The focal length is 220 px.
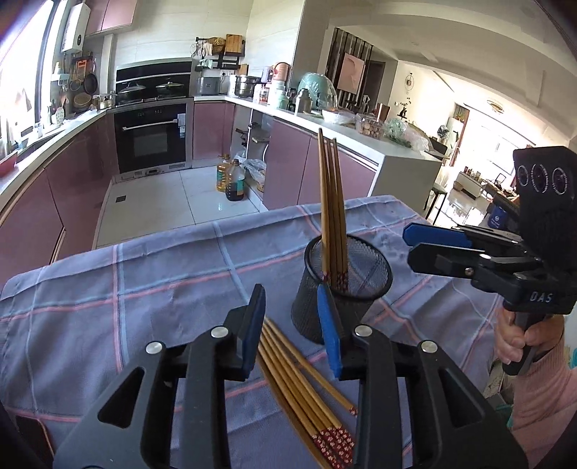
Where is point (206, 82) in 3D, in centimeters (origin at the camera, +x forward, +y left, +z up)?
(173.6, 84.6, 151.4)

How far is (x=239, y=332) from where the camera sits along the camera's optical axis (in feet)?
0.257

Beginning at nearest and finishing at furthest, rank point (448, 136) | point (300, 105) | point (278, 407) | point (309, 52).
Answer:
1. point (278, 407)
2. point (300, 105)
3. point (309, 52)
4. point (448, 136)

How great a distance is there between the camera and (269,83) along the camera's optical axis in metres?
1.512

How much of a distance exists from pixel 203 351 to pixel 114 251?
28.5 centimetres

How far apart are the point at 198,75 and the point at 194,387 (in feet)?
9.112

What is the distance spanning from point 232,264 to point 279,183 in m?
1.106

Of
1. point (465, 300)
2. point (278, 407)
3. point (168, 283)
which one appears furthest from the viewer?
point (465, 300)

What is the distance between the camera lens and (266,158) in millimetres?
1457

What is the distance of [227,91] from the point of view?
1992 mm

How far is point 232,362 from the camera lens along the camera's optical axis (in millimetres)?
66

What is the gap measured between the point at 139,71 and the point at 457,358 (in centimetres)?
282.5

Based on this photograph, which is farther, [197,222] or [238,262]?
[197,222]

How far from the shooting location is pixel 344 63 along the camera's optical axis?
2.658 metres

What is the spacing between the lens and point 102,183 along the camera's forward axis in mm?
1386

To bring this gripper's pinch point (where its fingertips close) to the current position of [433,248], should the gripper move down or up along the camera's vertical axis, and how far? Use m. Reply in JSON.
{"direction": "up", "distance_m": 0.026}

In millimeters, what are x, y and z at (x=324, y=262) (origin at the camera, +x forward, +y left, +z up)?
(207, -32, -27)

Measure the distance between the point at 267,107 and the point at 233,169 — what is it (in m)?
0.599

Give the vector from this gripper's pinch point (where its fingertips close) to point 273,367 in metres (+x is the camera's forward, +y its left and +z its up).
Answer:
(0.056, 0.017, -0.096)

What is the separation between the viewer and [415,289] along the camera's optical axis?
0.298 meters

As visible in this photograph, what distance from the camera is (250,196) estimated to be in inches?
70.11

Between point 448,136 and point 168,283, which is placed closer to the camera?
point 168,283

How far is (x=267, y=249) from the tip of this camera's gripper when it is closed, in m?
0.193

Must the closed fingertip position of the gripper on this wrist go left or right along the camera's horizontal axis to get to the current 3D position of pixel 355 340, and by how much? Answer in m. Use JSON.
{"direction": "right", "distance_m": 0.024}

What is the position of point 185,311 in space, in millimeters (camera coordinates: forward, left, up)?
(216, 116, -86)

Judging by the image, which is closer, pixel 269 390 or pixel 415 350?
pixel 415 350

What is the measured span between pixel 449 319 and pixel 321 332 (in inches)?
8.52
